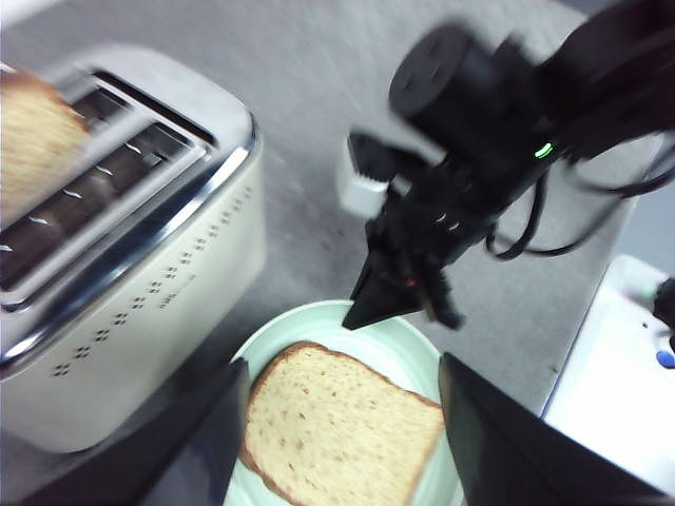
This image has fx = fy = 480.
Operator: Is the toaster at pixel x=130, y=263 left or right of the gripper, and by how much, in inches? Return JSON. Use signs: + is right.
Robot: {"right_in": -4.8}
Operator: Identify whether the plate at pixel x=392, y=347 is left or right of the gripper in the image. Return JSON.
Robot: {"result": "right"}
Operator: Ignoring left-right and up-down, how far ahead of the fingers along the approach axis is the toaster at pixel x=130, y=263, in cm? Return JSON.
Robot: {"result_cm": 14.6}
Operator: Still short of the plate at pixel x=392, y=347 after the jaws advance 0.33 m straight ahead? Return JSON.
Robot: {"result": false}
